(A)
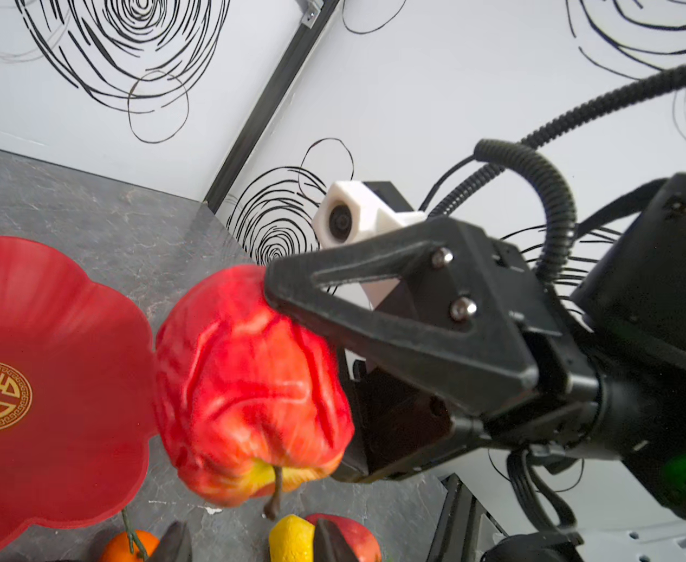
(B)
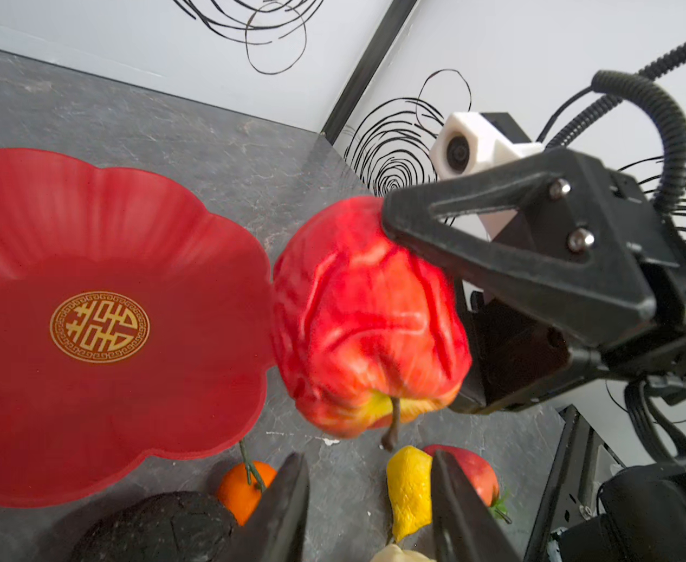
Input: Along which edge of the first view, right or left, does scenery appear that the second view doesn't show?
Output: Right.
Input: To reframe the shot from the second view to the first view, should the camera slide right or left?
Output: Right.
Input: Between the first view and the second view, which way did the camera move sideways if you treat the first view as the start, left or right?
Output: Left.
